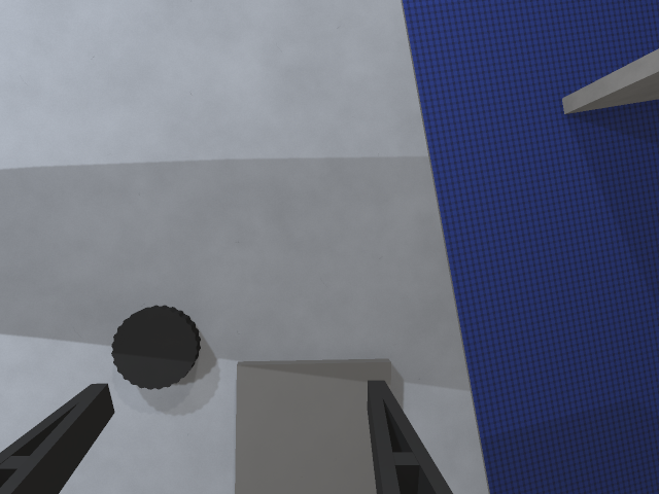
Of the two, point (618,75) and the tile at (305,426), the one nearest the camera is the tile at (305,426).
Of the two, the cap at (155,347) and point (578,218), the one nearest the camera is the cap at (155,347).
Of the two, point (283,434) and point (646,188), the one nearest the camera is point (283,434).
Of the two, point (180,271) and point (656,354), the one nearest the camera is point (180,271).
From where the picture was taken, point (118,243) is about 10 inches away.
